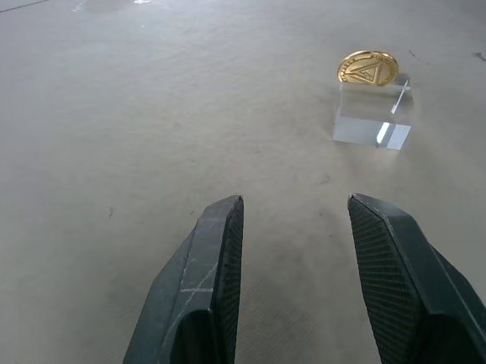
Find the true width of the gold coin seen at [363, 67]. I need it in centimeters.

Maybe 1.5 centimeters.

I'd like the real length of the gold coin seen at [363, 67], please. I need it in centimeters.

Around 2.8 centimeters long.

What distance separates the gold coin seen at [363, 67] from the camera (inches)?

6.3 inches or so.

